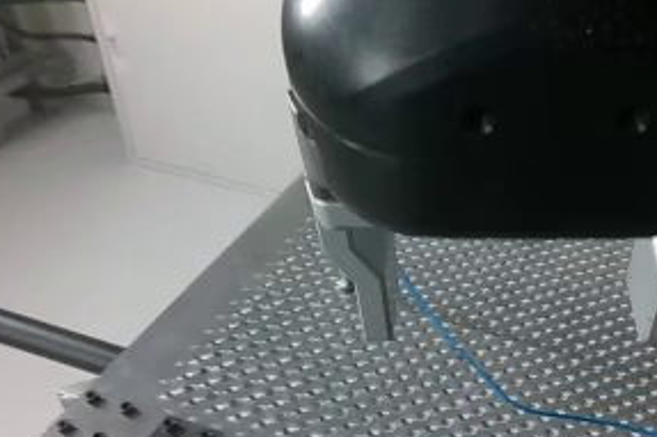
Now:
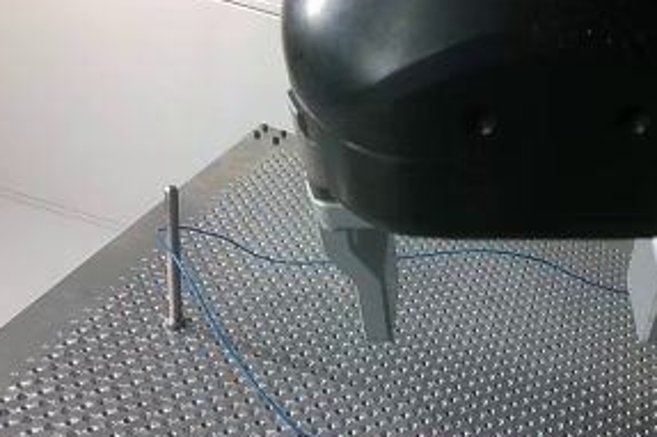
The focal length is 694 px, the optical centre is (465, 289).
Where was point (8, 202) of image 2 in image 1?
[159, 174]
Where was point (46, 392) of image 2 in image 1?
[228, 365]
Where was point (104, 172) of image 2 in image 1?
[244, 138]
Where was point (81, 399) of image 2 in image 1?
[263, 371]
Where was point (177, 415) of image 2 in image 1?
[362, 385]
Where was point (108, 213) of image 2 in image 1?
[251, 179]
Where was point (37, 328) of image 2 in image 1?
[211, 297]
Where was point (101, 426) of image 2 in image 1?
[286, 400]
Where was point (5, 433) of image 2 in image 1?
[192, 411]
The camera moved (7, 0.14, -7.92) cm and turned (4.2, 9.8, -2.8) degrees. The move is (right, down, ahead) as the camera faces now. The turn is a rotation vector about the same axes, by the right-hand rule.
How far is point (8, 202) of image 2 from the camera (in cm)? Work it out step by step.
Same point in image 1: (159, 174)
Lens distortion: small
Without the rotation = (159, 174) rotated by (-4.2, -9.8, 2.8) degrees = (14, 198)
Disparity in x = 14 − 8 = 6 px, too small to triangulate
Depth ≈ 188.9 cm
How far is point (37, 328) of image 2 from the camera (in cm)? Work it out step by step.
Same point in image 1: (211, 297)
Lens distortion: small
Without the rotation = (211, 297) rotated by (-4.2, -9.8, 2.8) degrees = (63, 334)
Disparity in x = 63 − 37 = 26 px
Pixels from centre = 63 − 465 = -402 px
Depth = (focal length × move right − pixels from centre × move ahead) / disparity = (694 × 7 − (-402) × (-7.92)) / 26 = (4858 − 3183.84) / 26 = 1674.16 / 26 = 64.4 cm
